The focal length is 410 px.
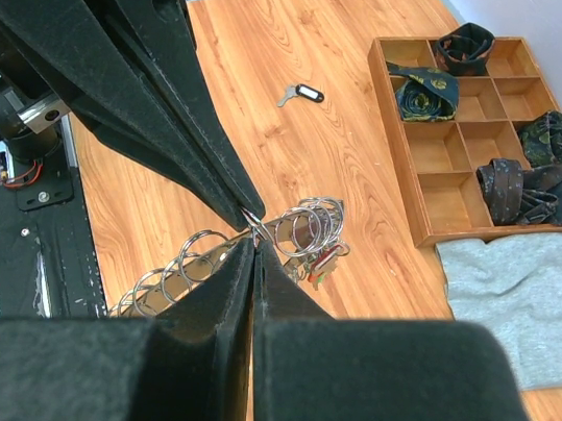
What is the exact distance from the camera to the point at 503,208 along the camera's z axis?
518mm

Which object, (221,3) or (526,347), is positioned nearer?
(526,347)

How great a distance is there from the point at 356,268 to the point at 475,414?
1.689 feet

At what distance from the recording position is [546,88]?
2.094ft

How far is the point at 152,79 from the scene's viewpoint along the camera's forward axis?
0.121 m

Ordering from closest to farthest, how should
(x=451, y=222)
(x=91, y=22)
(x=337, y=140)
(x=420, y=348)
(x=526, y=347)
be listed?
(x=420, y=348) → (x=91, y=22) → (x=526, y=347) → (x=451, y=222) → (x=337, y=140)

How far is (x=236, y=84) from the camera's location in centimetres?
64.8

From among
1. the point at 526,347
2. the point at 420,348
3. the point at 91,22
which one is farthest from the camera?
the point at 526,347

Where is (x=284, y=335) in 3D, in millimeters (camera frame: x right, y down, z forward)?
(0, 10, 33)

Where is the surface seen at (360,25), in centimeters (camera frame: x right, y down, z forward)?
(14.5, -33.8, 73.0)

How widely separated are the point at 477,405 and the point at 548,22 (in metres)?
0.785

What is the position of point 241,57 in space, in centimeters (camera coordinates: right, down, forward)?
(-6.7, -25.8, 67.4)

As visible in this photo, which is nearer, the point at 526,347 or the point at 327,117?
the point at 526,347

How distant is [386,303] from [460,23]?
0.569m

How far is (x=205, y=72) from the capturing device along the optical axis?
2.150 ft

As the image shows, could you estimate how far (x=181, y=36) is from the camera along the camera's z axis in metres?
0.120

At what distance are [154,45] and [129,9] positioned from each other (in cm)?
1.1

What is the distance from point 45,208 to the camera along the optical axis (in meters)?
0.530

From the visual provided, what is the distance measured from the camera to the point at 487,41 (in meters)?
0.618

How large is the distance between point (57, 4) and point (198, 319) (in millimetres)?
86

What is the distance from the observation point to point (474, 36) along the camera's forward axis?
2.067 feet

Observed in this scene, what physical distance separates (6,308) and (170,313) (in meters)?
0.505

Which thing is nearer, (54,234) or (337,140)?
(54,234)
